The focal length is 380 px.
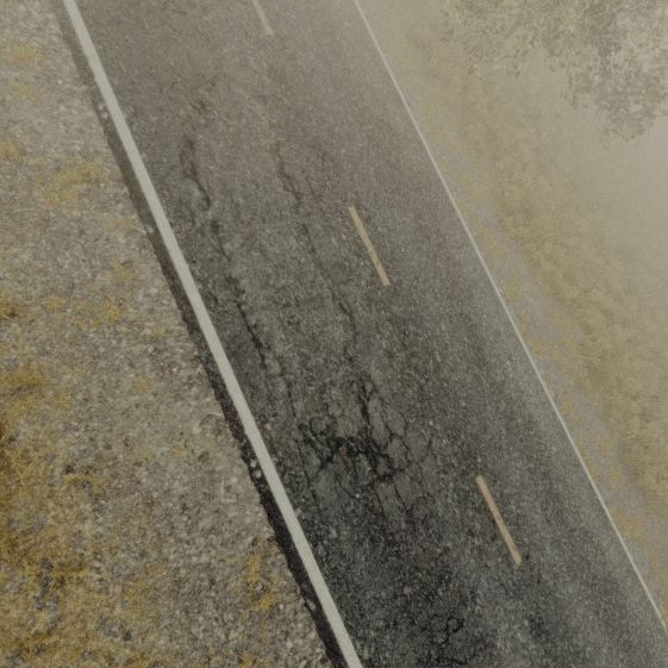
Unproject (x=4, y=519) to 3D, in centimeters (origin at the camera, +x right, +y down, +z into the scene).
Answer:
(-353, 200, 397)

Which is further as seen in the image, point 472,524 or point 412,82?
point 412,82

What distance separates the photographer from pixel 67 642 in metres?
3.87

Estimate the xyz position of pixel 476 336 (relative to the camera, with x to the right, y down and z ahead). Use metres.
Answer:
(3.22, 0.08, 8.60)

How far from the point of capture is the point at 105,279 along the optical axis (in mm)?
5257

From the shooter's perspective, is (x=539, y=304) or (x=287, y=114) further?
(x=539, y=304)

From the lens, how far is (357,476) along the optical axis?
5.96 meters

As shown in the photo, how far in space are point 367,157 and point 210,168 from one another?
370 cm

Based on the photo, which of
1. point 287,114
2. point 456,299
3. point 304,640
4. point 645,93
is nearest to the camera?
point 304,640

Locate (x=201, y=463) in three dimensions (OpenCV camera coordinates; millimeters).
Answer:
(-1804, 1782, 5107)

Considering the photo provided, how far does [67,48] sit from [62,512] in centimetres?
680

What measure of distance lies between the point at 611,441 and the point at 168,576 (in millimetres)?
11461

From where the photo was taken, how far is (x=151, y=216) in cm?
581

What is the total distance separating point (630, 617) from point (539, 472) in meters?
3.89

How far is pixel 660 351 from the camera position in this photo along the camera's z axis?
13772 mm

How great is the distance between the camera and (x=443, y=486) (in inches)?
263

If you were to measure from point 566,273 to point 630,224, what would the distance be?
6.98 m

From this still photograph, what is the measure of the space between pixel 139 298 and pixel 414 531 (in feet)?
18.4

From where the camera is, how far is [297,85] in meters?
8.22

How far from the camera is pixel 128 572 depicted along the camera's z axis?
14.2 feet

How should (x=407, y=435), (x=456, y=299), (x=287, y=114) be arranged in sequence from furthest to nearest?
(x=456, y=299) > (x=287, y=114) > (x=407, y=435)

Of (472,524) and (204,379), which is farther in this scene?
(472,524)

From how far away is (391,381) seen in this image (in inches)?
271
